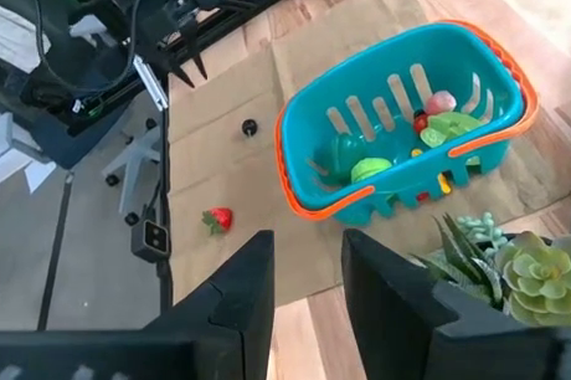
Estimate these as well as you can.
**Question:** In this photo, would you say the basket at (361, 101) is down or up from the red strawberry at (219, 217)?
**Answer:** Up.

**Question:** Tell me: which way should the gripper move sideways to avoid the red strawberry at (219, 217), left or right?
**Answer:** Right.

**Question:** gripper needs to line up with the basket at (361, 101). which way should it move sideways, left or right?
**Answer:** Right.

